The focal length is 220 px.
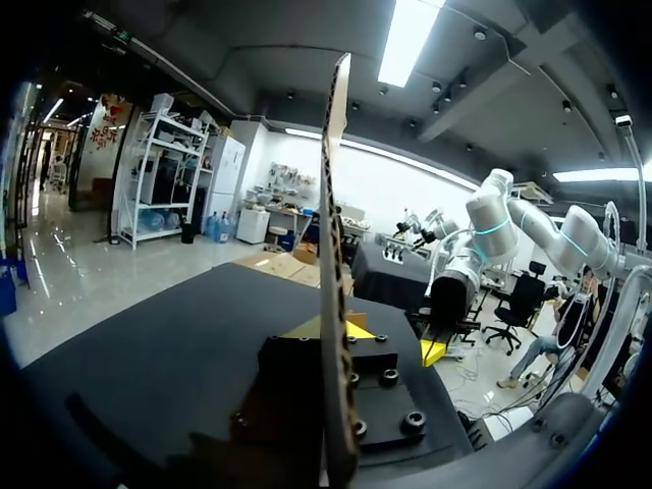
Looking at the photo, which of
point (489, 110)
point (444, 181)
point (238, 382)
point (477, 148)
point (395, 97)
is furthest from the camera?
point (444, 181)

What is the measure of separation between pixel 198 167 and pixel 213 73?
1669mm

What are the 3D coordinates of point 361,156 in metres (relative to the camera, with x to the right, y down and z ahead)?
(0.795, -1.986, 4.871)

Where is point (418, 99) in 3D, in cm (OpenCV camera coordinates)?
(161.1, -249.8, 301.2)

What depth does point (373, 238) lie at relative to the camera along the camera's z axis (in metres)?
4.884

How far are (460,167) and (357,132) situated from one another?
2.580 metres

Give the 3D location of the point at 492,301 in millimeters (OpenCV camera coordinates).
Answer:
(4036, 1524, 3986)

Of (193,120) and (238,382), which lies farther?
(193,120)

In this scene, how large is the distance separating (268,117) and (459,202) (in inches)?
206.65

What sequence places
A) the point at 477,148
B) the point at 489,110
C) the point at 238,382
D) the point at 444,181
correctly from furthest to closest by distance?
1. the point at 444,181
2. the point at 477,148
3. the point at 489,110
4. the point at 238,382

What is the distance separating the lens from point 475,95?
5.786ft

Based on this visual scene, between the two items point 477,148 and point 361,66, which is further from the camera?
point 477,148

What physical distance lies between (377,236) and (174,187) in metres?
4.057

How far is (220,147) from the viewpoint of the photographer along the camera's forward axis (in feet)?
11.031

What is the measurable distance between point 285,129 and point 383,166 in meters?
2.574

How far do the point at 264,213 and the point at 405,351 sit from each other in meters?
3.736

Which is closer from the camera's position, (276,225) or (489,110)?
(489,110)

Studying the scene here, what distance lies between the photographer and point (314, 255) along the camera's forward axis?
12.141 ft

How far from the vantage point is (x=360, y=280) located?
54.48 inches

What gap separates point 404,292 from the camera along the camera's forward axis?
47.76 inches

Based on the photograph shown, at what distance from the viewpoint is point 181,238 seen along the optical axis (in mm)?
2866

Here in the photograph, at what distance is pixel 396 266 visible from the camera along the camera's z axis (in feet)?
4.834

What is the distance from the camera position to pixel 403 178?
4.871 m
